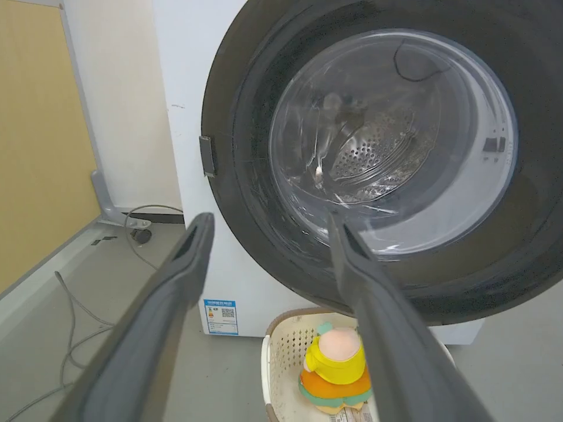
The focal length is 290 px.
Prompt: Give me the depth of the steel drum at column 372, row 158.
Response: 491 mm

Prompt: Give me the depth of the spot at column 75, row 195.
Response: 934 mm

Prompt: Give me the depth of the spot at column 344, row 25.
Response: 357 mm

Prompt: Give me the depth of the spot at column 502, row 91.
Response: 383 mm

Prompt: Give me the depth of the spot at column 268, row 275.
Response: 568 mm

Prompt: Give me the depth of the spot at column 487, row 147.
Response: 438 mm

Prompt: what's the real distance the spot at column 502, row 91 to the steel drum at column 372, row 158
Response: 199 mm

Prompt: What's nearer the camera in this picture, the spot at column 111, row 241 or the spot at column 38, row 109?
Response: the spot at column 38, row 109

